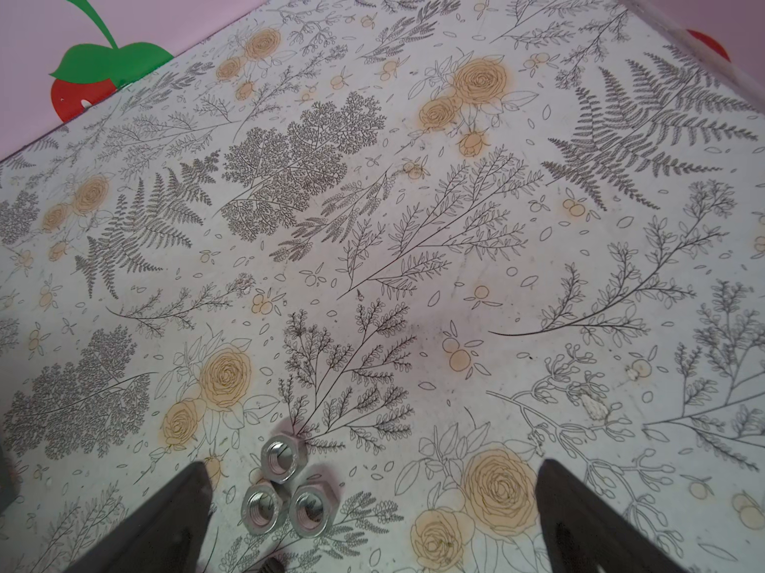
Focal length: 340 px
If the robot picked up the silver nut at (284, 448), it would carry it to the floral table cover at (437, 235) by moving it to the right in the frame.
In image terms, the vertical direction the floral table cover at (437, 235) must move to reach the silver nut is down.
